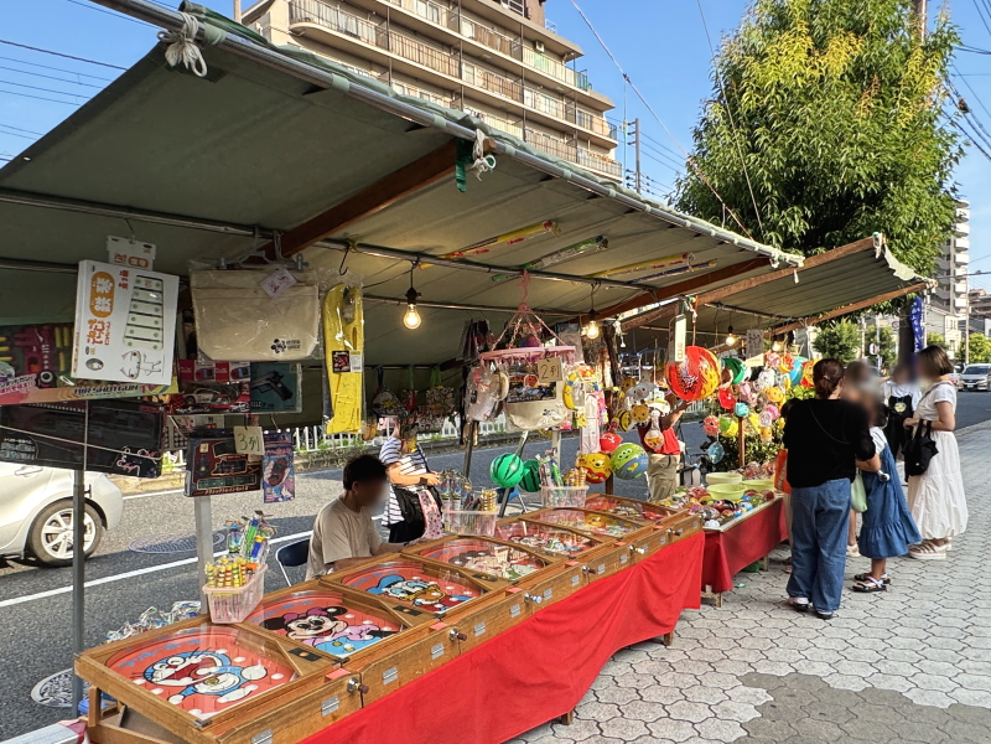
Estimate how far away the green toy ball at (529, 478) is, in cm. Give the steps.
Edge pixels: (529, 459), (529, 492)
Real span ≈ 25.4 cm
Apparent span = 492 − 459 = 33 px
Focal length ≈ 650 px
Distance = focal length × real span / apparent span = 650 × 25.4 / 33 = 500.3 cm
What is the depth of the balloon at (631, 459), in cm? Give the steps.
Edge pixels: (610, 461), (648, 461)
Real span ≈ 31.1 cm
Apparent span = 648 − 610 = 38 px
Distance = focal length × real span / apparent span = 650 × 31.1 / 38 = 532.0 cm
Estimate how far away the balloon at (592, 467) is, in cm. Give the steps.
Edge pixels: (576, 466), (611, 466)
Real span ≈ 28.2 cm
Apparent span = 611 − 576 = 35 px
Distance = focal length × real span / apparent span = 650 × 28.2 / 35 = 523.7 cm
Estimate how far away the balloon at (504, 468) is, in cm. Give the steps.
Edge pixels: (507, 452), (507, 488)
Real span ≈ 27.0 cm
Apparent span = 488 − 452 = 36 px
Distance = focal length × real span / apparent span = 650 × 27.0 / 36 = 487.5 cm
